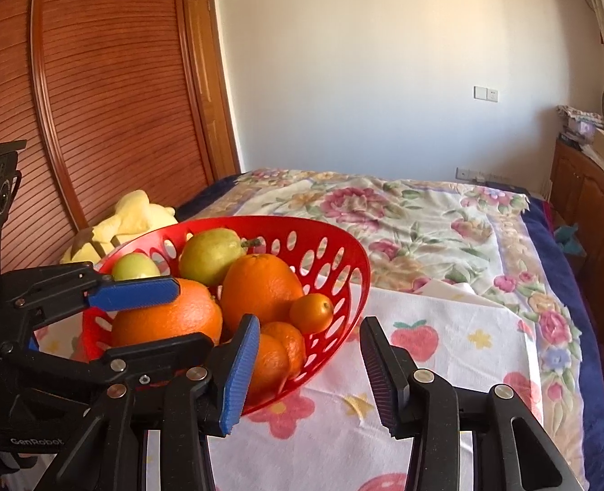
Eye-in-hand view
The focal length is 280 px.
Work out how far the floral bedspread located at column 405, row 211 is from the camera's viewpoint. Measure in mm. 992
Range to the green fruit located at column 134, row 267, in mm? 213
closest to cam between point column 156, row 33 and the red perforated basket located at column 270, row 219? red perforated basket located at column 270, row 219
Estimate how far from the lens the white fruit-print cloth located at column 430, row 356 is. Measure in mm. 223
